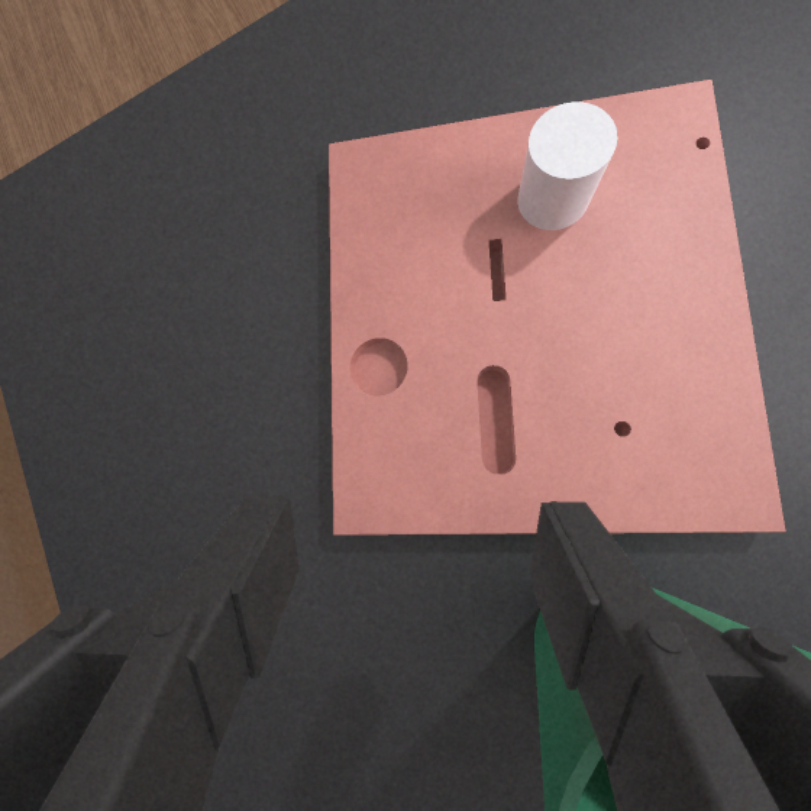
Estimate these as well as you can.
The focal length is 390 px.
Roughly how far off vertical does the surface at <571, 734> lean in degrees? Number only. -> 8
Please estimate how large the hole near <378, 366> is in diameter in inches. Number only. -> 1
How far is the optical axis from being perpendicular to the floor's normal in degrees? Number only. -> 78
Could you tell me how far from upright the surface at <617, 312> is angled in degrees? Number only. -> 90
